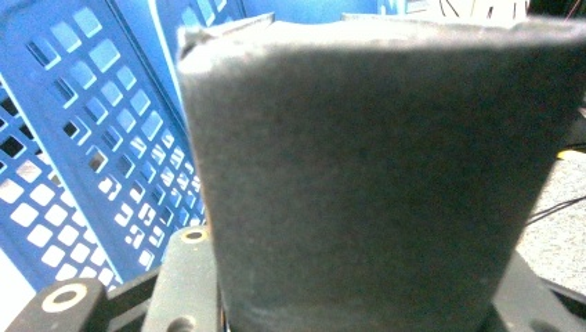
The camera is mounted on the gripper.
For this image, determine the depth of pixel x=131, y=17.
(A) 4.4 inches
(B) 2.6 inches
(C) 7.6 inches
(C)
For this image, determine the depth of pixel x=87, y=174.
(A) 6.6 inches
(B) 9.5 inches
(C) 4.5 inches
(A)
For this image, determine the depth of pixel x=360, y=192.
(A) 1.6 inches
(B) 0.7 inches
(A)
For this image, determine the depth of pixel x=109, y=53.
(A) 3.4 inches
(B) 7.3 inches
(B)
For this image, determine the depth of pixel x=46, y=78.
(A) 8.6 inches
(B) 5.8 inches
(B)
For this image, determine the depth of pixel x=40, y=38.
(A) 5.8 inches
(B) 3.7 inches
(A)
